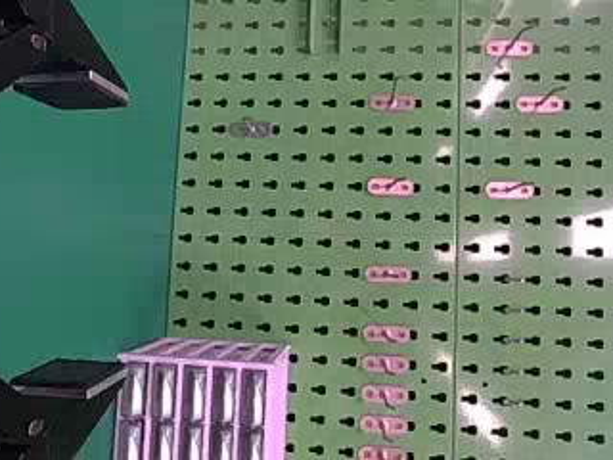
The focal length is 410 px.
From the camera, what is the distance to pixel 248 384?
557 mm

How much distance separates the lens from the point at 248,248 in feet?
2.38

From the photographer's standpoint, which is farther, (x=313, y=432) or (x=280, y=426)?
(x=313, y=432)

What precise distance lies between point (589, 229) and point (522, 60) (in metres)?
0.31

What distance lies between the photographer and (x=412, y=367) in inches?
27.69

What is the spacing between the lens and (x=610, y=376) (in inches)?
25.58

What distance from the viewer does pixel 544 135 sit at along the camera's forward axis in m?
0.69

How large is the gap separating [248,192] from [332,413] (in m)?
0.40

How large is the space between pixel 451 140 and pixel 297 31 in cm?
33.8

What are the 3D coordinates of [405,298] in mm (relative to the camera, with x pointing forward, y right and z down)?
(692, 166, 115)

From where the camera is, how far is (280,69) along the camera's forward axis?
2.451 feet

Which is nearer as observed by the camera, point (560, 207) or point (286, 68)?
point (560, 207)

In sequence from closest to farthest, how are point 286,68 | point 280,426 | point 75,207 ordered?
point 75,207
point 280,426
point 286,68

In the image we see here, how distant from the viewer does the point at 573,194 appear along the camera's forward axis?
0.68 metres

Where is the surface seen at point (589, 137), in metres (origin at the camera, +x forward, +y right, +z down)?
(0.699, 0.486, -0.160)

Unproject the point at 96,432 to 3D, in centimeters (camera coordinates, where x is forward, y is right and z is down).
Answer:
(53.3, -27.1, 26.2)

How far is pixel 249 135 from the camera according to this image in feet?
2.44

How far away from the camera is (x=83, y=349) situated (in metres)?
0.51

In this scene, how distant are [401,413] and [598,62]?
68.0 cm

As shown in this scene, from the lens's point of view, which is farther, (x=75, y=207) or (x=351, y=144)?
(x=351, y=144)

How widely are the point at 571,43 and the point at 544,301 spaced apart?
1.460 ft

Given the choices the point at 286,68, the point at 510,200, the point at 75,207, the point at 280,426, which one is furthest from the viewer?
the point at 286,68

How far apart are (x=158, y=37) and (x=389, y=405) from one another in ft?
2.34
